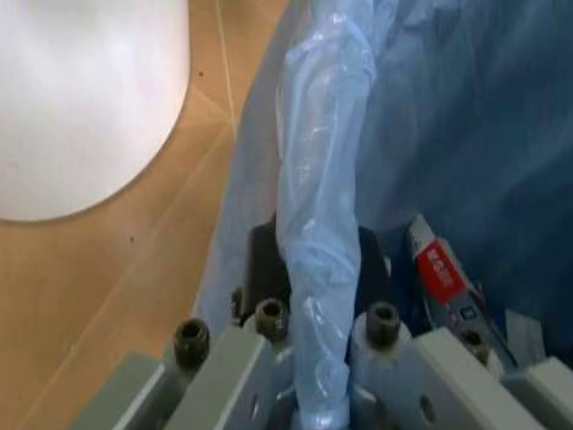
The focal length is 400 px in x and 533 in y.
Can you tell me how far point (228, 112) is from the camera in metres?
0.519

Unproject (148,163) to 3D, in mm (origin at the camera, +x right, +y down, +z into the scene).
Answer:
(-168, -47, 480)

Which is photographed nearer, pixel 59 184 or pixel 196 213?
pixel 59 184

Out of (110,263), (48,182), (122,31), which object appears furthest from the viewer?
(110,263)

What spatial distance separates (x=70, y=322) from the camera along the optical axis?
0.413 metres

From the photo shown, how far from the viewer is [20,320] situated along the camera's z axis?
0.406 metres

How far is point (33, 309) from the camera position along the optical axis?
1.349ft

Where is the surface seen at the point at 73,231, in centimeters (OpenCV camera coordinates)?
(-24.2, 1.4, 44.3)

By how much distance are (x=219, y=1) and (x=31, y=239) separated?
34.4 cm

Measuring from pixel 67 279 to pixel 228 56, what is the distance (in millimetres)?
294

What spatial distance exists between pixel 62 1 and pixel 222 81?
27.5cm

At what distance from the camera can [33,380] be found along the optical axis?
15.40 inches

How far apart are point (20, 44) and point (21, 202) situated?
0.579 feet

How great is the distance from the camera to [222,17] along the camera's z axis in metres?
0.566

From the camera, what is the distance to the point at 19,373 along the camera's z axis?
0.390 m

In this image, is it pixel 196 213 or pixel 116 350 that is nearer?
pixel 116 350

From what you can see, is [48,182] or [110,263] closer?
[48,182]

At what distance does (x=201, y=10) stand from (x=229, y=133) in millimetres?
158

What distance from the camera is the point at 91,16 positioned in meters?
0.290

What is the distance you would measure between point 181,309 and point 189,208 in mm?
91

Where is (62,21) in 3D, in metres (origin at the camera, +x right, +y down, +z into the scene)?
(-0.159, -0.103, 0.276)

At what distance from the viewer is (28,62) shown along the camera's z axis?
282 millimetres

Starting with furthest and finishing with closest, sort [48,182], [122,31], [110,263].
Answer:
1. [110,263]
2. [48,182]
3. [122,31]
